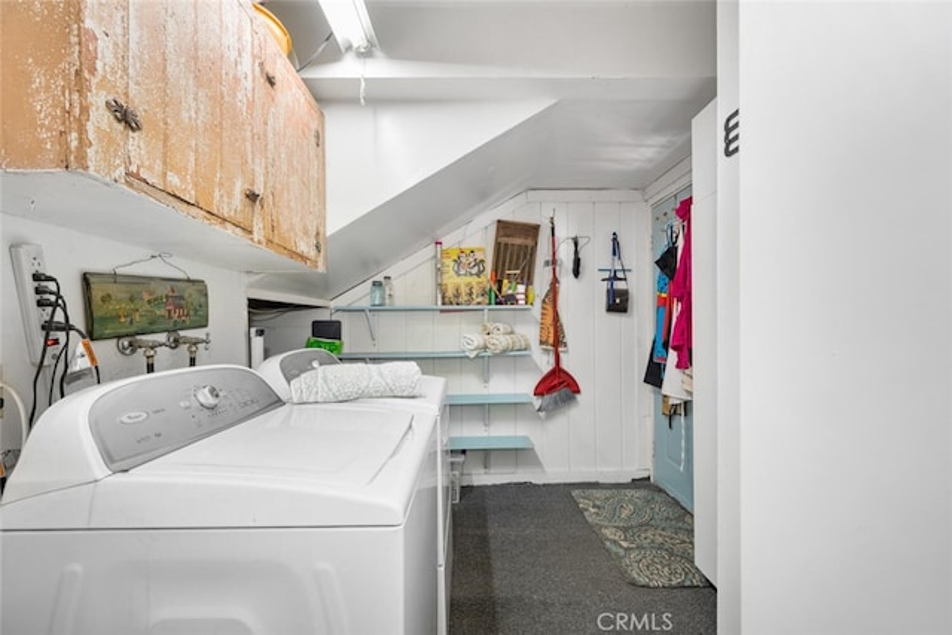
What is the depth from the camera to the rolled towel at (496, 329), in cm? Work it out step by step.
Opposite edges: (481, 328), (512, 328)
Actual size across the view ~ 23.1 cm
Size in the image = 512 - 481 = 31 px
Focal length ~ 390 px
Distance from the camera = focal length * actual size / size in the image = 390 * 23.1 / 31 = 290.6 cm
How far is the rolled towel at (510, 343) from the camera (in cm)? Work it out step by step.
Opposite edges: (486, 345), (529, 342)
Actual size across the view ~ 31.2 cm
Size in the image = sqrt((529 - 486)**2 + (345 - 342)**2) = 43 px
Distance from the camera = focal length * actual size / size in the image = 390 * 31.2 / 43 = 283.0 cm
